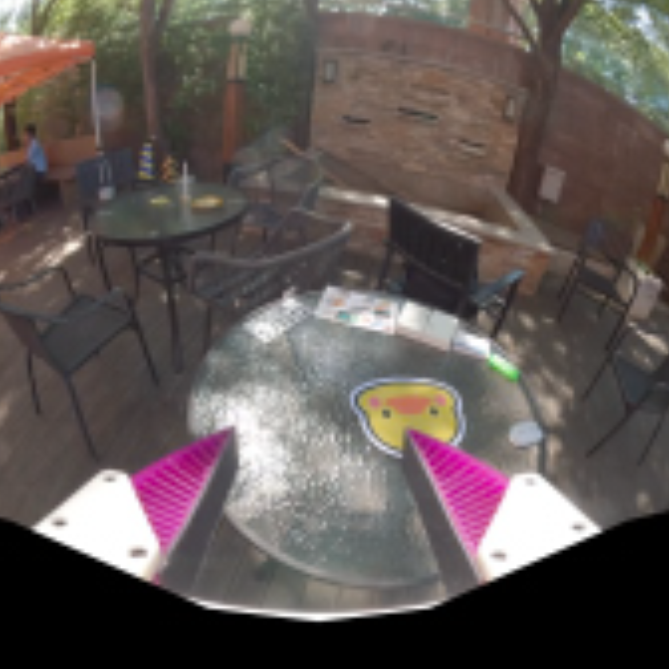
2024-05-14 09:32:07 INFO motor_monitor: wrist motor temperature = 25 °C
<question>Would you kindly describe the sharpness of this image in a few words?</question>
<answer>Rather blurry and low-resolution</answer>
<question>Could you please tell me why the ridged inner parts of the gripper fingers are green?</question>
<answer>They're actually bright pink.</answer>
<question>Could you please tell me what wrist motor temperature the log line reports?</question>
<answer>The log line reports a wrist motor temperature of 25 °C.</answer>
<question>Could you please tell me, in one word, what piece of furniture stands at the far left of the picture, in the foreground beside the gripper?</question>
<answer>Chair</answer>
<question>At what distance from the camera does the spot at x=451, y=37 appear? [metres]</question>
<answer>2.78</answer>
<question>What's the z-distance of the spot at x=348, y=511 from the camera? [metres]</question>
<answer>0.52</answer>
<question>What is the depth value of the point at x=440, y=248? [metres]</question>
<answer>1.29</answer>
